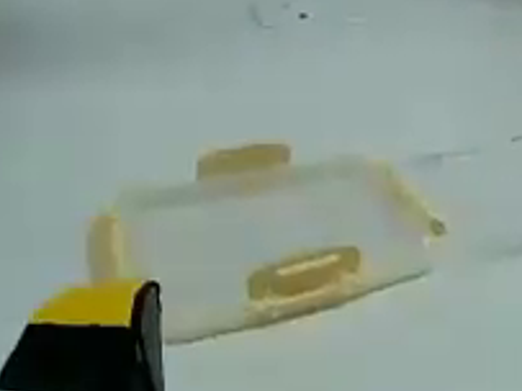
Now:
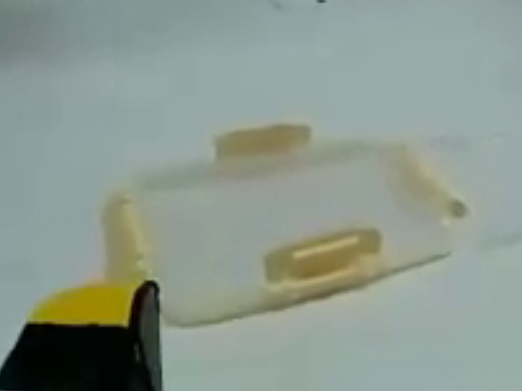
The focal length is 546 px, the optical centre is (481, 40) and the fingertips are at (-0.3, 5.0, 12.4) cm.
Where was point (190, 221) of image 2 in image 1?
[174, 240]
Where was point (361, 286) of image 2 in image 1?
[340, 304]
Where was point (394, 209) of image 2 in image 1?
[375, 227]
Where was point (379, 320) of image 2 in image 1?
[365, 334]
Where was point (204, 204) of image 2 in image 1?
[187, 222]
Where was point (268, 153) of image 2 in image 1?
[250, 171]
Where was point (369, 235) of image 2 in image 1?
[348, 253]
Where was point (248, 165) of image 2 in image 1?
[230, 183]
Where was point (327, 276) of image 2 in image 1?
[309, 294]
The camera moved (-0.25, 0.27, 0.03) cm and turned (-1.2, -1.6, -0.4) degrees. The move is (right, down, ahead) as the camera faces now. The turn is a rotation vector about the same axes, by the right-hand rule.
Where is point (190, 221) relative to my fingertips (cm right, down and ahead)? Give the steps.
Match in image 1: (174, 240)
Lens distortion: too large to triangulate
Estimated depth ≈ 25.9 cm
Right of the camera ≈ -16.1 cm
Down from the camera ≈ 10.0 cm
From the fingertips = (right, down, depth) − fingertips = (-16.1, 10.0, 25.9) − (-0.3, 5.0, 12.4) = (-15.8, 5.0, 13.5) cm
Is that point where the fingertips would close? no
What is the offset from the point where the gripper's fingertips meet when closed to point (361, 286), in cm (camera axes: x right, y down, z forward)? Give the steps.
Match in image 1: (340, 304)
Lens distortion: too large to triangulate
Estimated depth ≈ 25.2 cm
Right of the camera ≈ -6.1 cm
Down from the camera ≈ 12.5 cm
From the fingertips = (right, down, depth) − fingertips = (-6.1, 12.5, 25.2) − (-0.3, 5.0, 12.4) = (-5.8, 7.5, 12.8) cm
Is that point where the fingertips would close? no
